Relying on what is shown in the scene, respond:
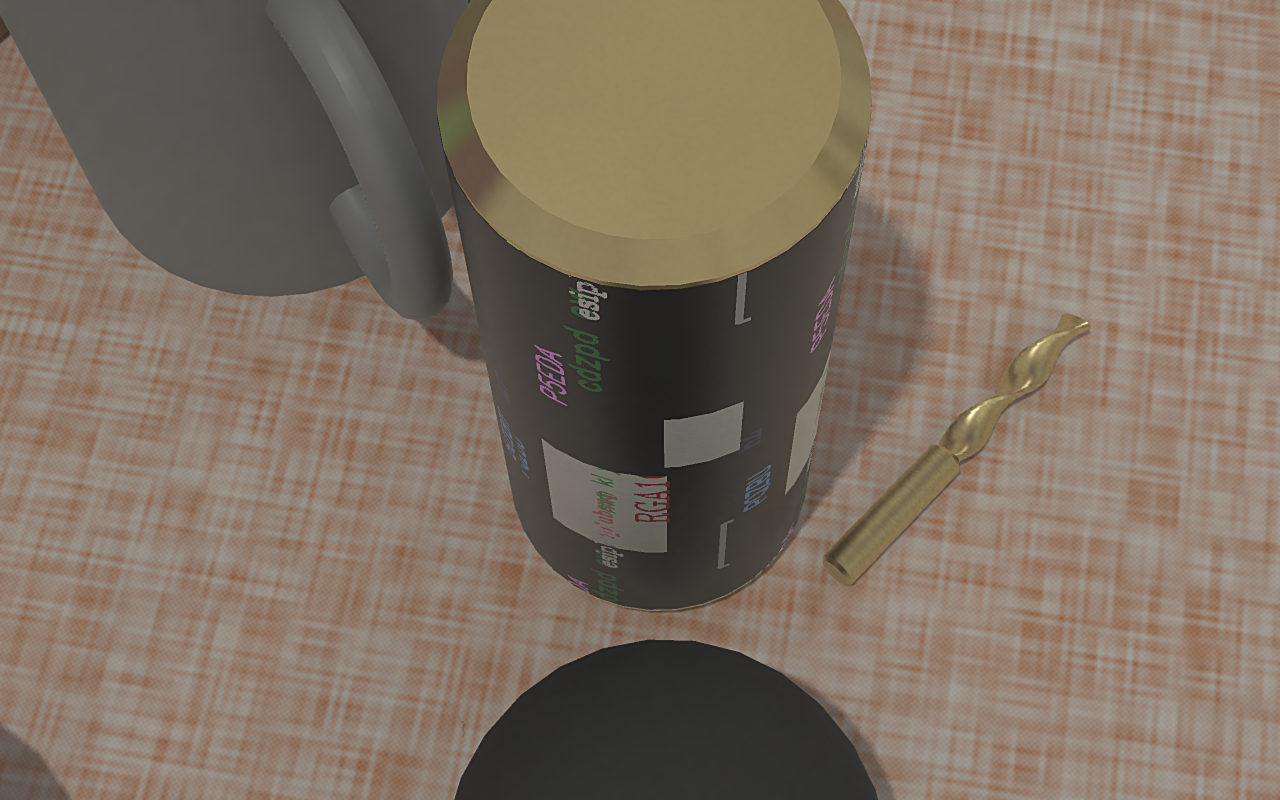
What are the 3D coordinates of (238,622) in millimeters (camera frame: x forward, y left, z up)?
(355, 71, -39)

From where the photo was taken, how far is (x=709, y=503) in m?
0.305

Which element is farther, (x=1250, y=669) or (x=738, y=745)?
(x=1250, y=669)

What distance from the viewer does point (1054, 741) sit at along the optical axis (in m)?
0.345

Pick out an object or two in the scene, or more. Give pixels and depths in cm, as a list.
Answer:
- mug (256, 138): 32.9 cm
- can (656, 270): 23.5 cm

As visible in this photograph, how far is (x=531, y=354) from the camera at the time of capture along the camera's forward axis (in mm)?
266

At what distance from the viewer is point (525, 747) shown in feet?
0.943

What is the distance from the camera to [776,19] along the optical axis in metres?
0.245

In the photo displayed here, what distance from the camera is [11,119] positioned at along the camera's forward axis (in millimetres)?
397

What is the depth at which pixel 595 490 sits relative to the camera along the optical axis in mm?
301

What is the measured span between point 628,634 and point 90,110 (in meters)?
0.127

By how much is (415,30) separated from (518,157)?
103 millimetres

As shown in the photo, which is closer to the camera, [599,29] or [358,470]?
[599,29]

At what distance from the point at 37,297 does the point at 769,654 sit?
0.153m

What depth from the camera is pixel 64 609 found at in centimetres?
35.7

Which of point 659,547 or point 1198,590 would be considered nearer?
point 659,547

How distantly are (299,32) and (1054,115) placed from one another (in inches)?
6.52

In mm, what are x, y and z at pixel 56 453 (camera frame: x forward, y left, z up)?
(369, 107, -10)
